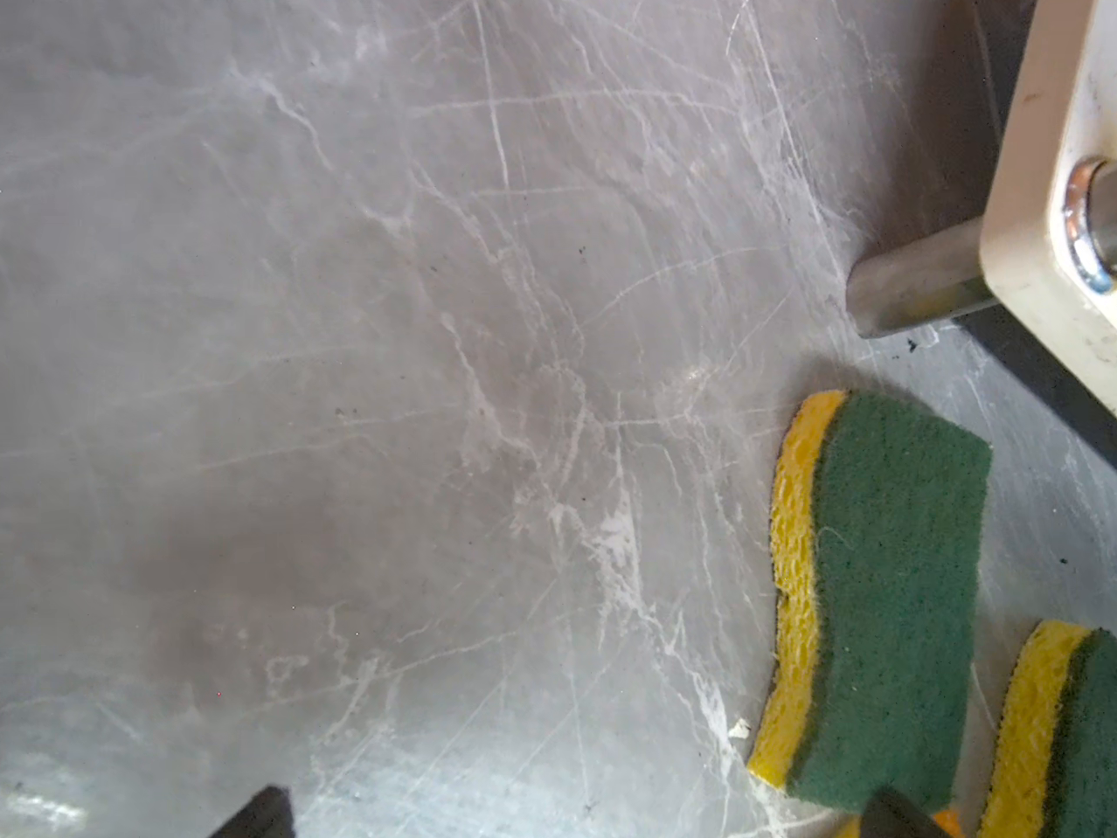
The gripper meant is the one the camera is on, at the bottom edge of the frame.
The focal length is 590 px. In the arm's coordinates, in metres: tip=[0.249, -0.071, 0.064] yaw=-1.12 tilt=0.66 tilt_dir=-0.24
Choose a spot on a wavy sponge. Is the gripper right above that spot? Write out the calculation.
Wavy sponge: at (877, 508)
Spot straight below the gripper: (473, 719)
Error right in the picture ≈ 0.113 m
Error up in the picture ≈ 0.048 m
Picture right, in the arm's axes = (cos(yaw), sin(yaw)) = (cos(-1.12), sin(-1.12)) = (0.436, -0.900)
Picture up, in the arm's axes = (-sin(yaw), cos(yaw)) = (0.900, 0.436)
Move = error right × picture right + error up × picture up = 0.113 × (0.436, -0.900) + 0.048 × (0.900, 0.436) = (0.092, -0.081) m
New position = tip + move = (0.249, -0.071) + (0.092, -0.081) = (0.341, -0.152) m
Distance to move = √(0.092² + (-0.081)²) = 0.123 m
Lined up (within 0.02 m)? 0.123 ≥ 0.02, so no
